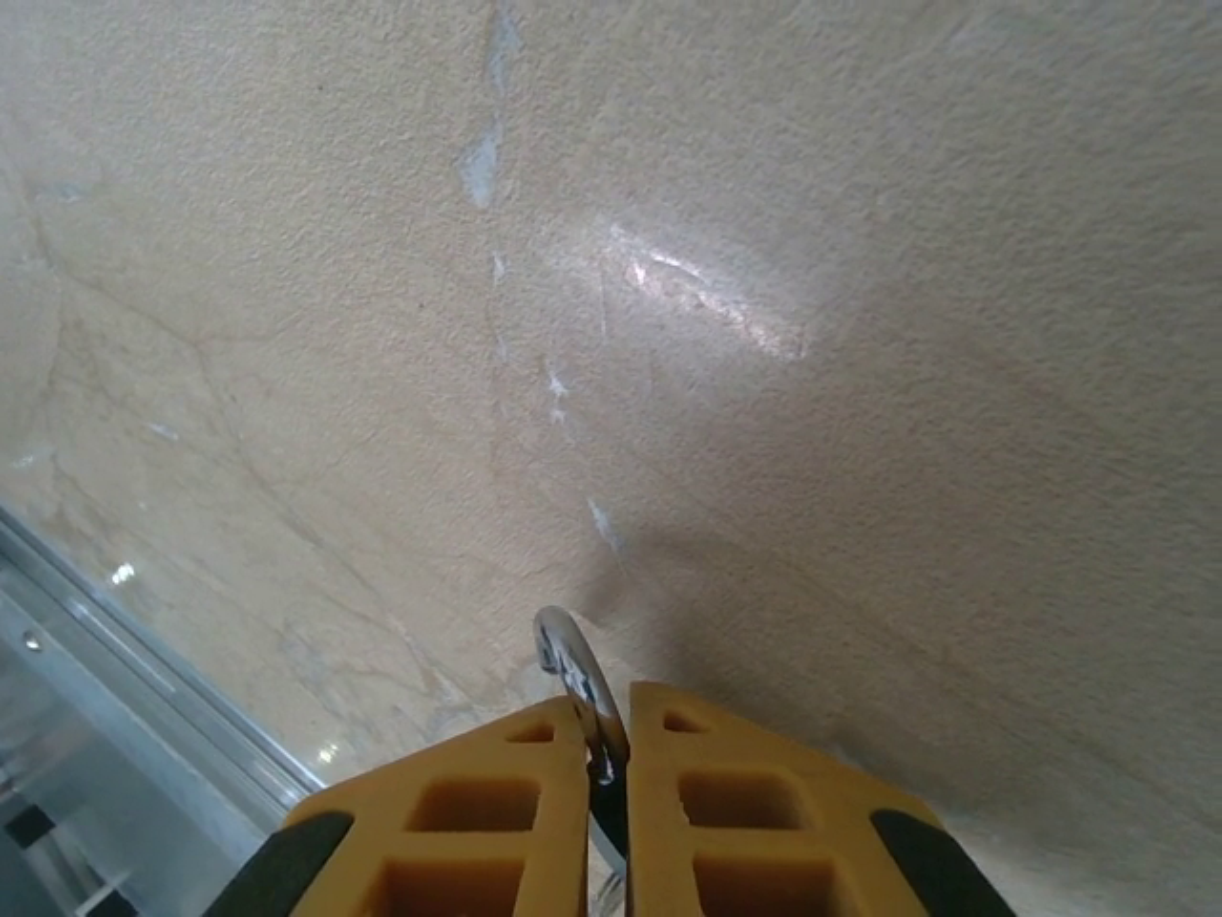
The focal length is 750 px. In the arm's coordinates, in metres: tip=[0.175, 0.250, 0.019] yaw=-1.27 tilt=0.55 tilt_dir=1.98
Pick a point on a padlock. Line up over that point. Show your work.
Padlock: at (569, 660)
Going straight down, the gripper lands at: (656, 692)
Error right in the image ≈ -0.005 m
Error up in the image ≈ 0.013 m
Image right, in the arm's axes = (cos(yaw), sin(yaw)) = (cos(-1.27), sin(-1.27)) = (0.296, -0.955)
Image up, in the arm's axes = (-sin(yaw), cos(yaw)) = (0.955, 0.296)
Move = error right × image right + error up × image up = -0.005 × (0.296, -0.955) + 0.013 × (0.955, 0.296) = (0.011, 0.009) m
Goal = tip + move = (0.175, 0.250) + (0.011, 0.009) = (0.186, 0.259) m
Distance to move = √(0.011² + 0.009²) = 0.014 m
Already lined up (within 0.02 m)? 0.014 < 0.02, so yes
